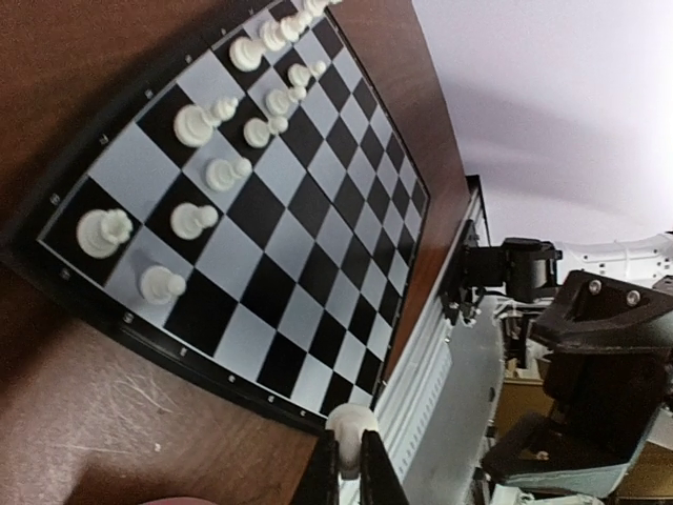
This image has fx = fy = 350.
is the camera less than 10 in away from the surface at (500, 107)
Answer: no
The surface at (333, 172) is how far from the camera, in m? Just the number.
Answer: 0.243
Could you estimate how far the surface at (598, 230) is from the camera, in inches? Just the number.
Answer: 23.1
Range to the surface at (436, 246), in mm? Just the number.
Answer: 451
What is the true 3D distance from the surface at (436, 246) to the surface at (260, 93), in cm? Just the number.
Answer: 32.3
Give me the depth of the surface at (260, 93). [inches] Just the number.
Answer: 7.3
